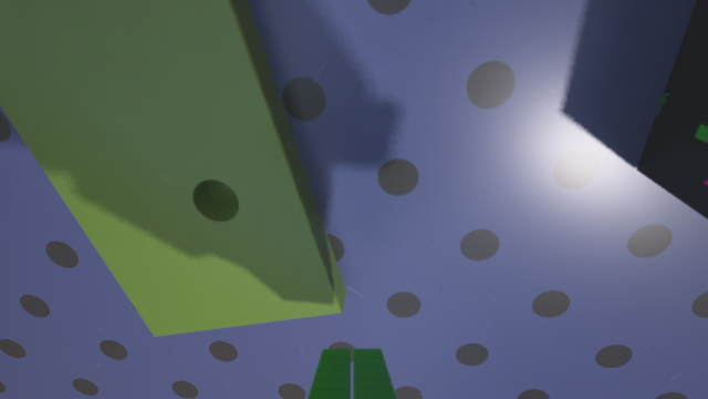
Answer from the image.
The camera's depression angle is 62 degrees.
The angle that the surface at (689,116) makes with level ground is 90 degrees.
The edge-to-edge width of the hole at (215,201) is 0.6in.
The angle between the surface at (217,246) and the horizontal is 0 degrees.
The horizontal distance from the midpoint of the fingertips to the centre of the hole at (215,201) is 2.4in.
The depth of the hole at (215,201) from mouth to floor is 0.4in.
